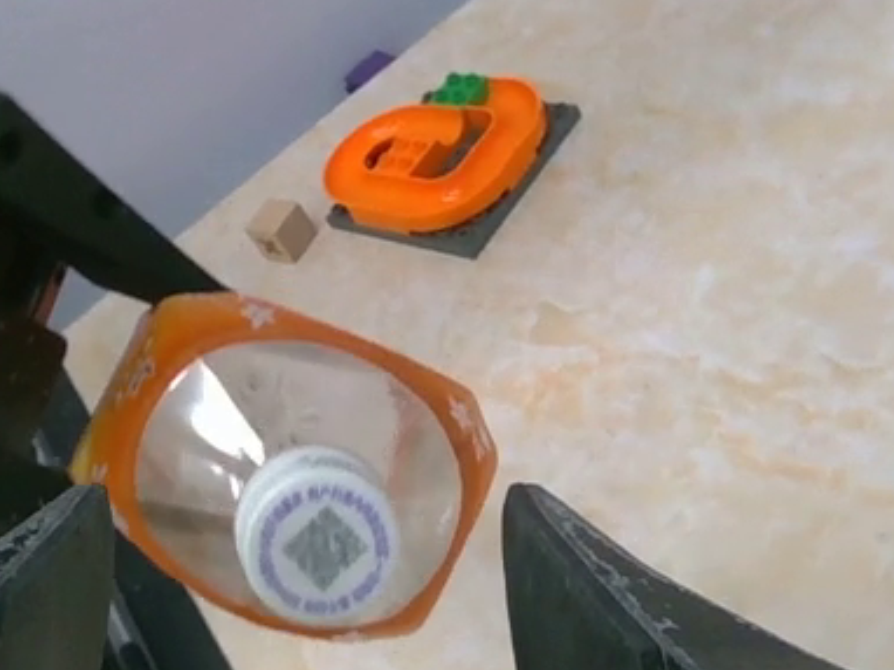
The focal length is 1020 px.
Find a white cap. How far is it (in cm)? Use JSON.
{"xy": [317, 518], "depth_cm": 18.0}
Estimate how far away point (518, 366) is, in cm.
54.0
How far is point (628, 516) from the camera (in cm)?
45.4
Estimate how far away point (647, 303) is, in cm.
52.5
